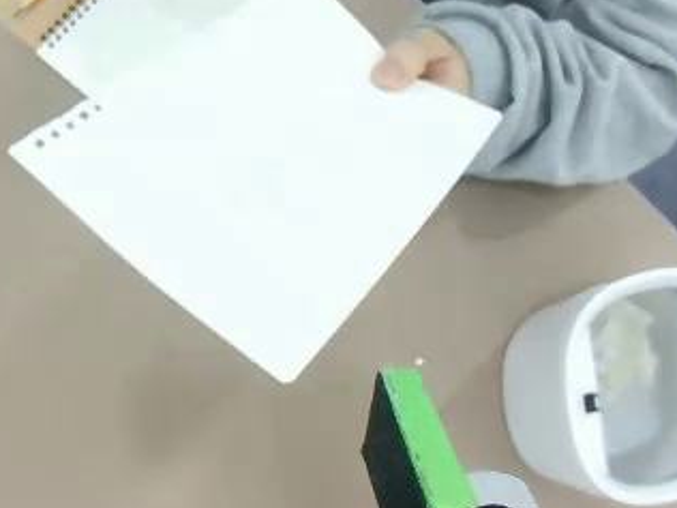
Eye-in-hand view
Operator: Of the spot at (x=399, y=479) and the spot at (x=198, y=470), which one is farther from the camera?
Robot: The spot at (x=198, y=470)
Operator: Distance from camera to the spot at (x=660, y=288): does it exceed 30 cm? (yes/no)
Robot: Yes
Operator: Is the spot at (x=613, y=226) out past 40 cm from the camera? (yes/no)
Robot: Yes
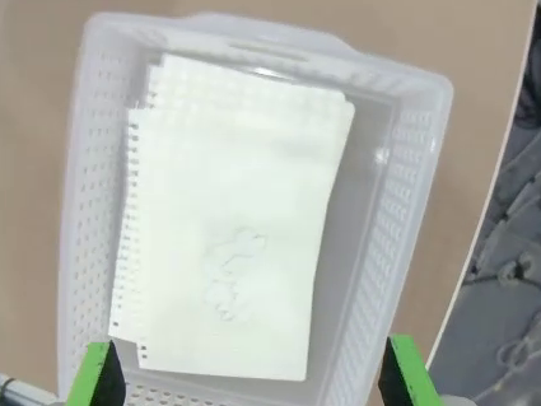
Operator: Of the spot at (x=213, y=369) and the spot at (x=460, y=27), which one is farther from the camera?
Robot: The spot at (x=213, y=369)
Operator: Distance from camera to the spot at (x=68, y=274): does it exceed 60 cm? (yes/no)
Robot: No
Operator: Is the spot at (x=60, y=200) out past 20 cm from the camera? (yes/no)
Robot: Yes
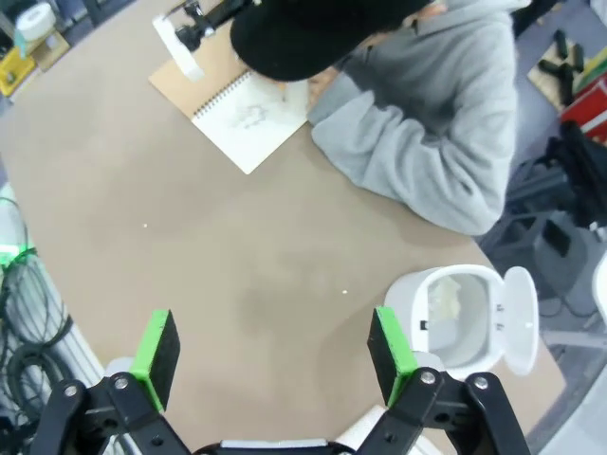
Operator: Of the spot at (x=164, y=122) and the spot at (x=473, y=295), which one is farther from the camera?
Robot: The spot at (x=164, y=122)
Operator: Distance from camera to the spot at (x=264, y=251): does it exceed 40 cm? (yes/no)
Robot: Yes
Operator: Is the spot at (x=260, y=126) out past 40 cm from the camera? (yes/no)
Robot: Yes
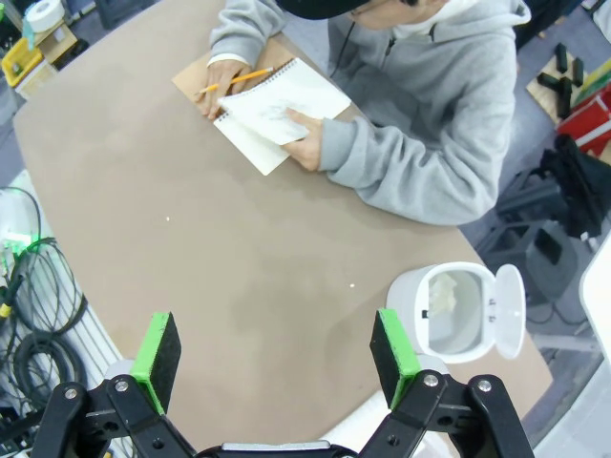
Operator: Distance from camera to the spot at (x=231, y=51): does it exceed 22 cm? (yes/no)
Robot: Yes
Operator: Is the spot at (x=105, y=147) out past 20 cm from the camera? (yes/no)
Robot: Yes
